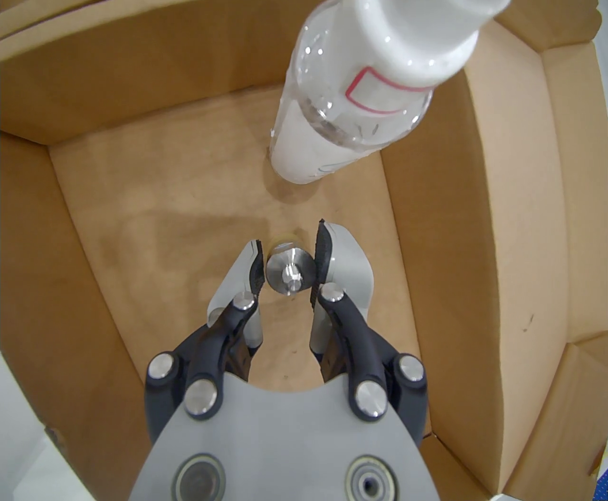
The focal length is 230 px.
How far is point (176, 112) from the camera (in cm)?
13.4
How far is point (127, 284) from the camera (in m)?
0.14
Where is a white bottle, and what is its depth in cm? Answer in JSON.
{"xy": [368, 65], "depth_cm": 4.0}
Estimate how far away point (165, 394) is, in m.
0.06
